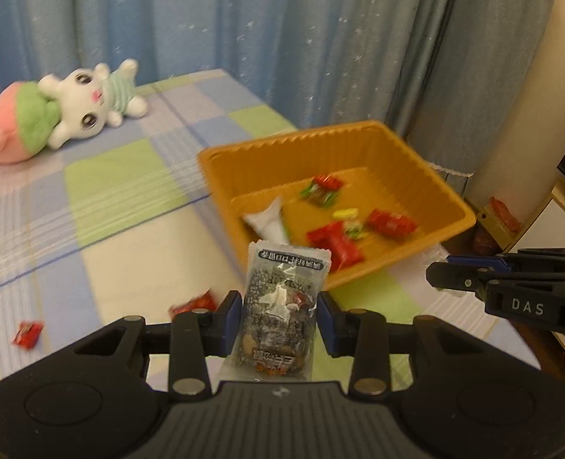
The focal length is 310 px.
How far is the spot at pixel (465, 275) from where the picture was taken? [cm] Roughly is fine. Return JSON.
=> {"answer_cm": 18}
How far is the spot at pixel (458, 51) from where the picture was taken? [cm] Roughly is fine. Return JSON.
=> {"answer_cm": 86}
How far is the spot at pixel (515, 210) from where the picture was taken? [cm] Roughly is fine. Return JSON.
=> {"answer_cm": 127}
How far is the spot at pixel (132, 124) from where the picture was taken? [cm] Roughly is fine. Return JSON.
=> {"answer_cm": 48}
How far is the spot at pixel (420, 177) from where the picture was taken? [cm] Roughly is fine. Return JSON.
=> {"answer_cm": 37}
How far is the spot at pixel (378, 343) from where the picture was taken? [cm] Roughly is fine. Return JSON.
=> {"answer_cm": 8}
